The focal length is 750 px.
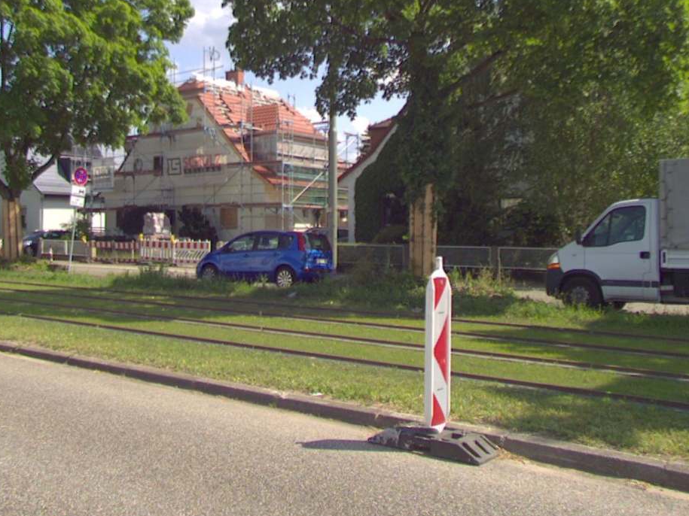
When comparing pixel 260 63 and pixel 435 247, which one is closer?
pixel 435 247

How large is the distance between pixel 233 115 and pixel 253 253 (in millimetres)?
18589

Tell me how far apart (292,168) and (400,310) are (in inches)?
872

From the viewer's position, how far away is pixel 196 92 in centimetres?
3799

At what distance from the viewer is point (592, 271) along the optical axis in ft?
48.3

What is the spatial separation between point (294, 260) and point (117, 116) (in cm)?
1666

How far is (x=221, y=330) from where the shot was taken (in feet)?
37.6

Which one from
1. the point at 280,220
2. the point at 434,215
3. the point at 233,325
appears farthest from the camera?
the point at 280,220

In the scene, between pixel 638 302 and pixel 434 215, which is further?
pixel 434 215

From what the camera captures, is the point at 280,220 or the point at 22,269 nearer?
the point at 22,269

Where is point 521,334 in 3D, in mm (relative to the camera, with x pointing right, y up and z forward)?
(2551, -1073, 11598)

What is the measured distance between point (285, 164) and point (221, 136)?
365 centimetres

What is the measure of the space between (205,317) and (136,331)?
6.30 feet

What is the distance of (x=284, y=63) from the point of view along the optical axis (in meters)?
18.8

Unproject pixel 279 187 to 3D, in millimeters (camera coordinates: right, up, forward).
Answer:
(-3235, 3375, 36709)

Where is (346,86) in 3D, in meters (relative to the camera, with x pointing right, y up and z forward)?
(0.04, 4.77, 21.44)

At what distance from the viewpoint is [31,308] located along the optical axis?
1456 cm

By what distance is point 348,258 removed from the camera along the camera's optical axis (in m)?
27.4

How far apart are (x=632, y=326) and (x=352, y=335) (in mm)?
4613

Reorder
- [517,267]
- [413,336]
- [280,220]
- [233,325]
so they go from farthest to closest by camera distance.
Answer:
[280,220]
[517,267]
[233,325]
[413,336]

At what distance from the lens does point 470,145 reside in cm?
2336

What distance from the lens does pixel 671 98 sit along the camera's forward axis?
15280 mm

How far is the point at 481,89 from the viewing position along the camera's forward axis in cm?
2452
